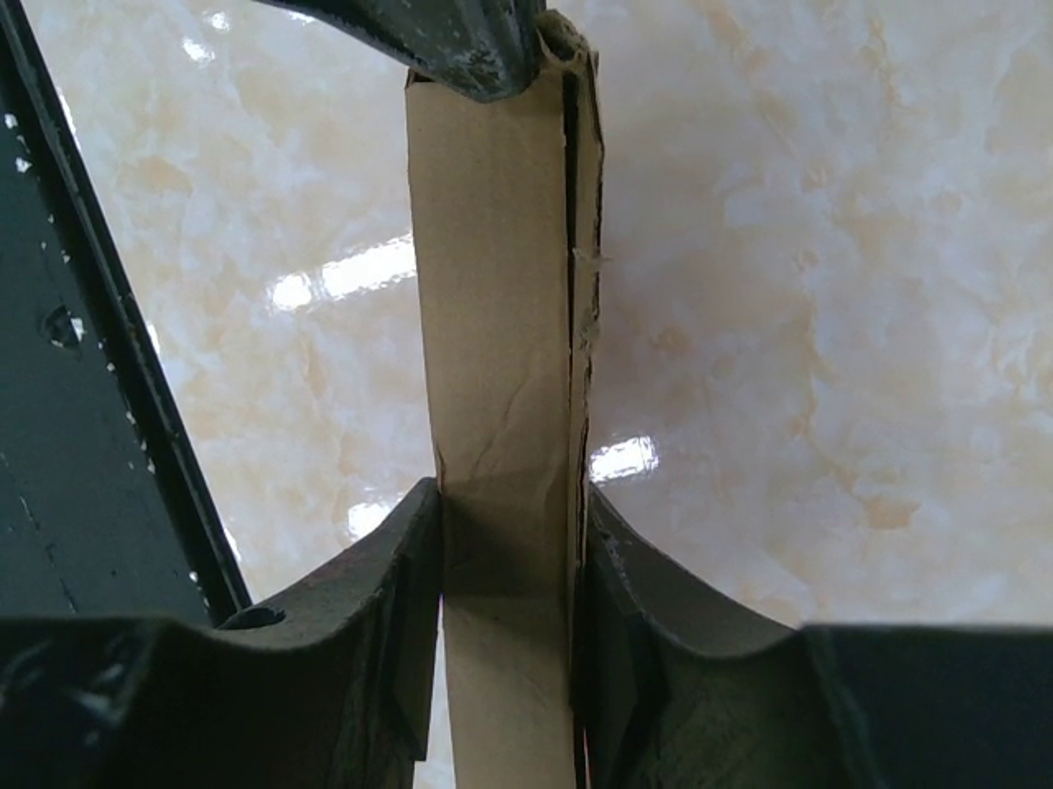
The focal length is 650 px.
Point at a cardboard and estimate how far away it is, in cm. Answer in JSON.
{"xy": [505, 171], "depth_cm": 11.5}
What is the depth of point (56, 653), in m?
0.032
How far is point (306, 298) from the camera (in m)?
0.260
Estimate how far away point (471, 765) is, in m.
0.142
